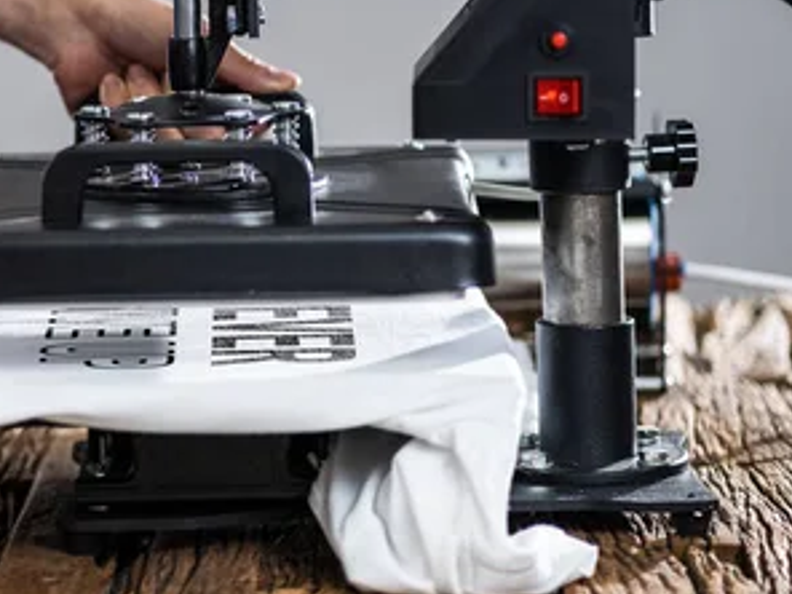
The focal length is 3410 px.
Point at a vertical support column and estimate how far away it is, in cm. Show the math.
Position in the image: (584, 309)
Edge pixels: (579, 145), (589, 469)
Size in the image = √((589 − 579)² + (469 − 145)²) = 324 px
Physical size ≈ 19.3 cm
Depth = focal length × physical size ÷ size in the image = 3410 × 19.3 ÷ 324 = 203.1 cm
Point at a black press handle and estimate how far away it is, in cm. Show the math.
Position in the image: (169, 153)
Edge pixels: (44, 177), (311, 172)
Size in the image = √((311 − 44)² + (177 − 172)²) = 267 px
Physical size ≈ 15.5 cm
Depth = focal length × physical size ÷ size in the image = 3410 × 15.5 ÷ 267 = 198.0 cm
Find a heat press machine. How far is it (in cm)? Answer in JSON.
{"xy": [351, 196], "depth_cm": 206.8}
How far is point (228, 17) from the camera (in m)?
2.13
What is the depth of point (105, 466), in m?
2.05
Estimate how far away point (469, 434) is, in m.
1.91
